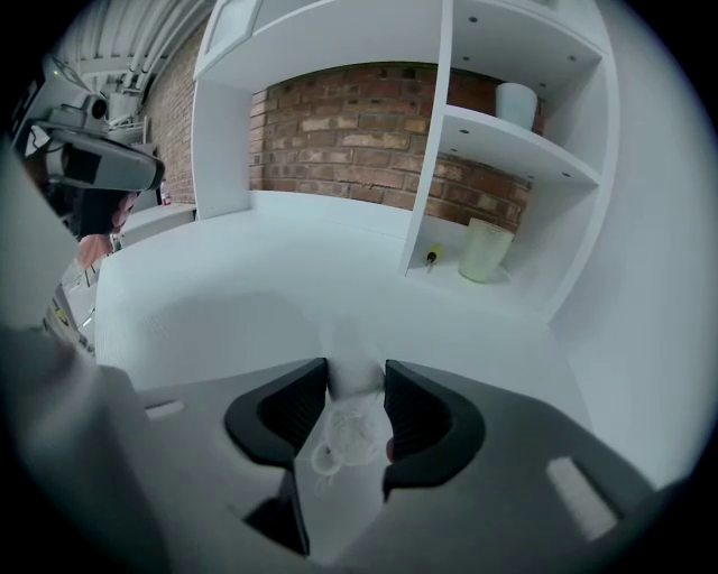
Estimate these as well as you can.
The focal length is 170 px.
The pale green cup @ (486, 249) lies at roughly 24cm from the camera.
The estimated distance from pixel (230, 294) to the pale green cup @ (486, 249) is 39cm.
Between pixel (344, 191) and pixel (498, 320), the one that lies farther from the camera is pixel (344, 191).
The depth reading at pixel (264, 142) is 56cm.
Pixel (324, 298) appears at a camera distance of 21cm.
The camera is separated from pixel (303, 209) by 55cm.
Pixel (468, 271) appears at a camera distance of 27cm.
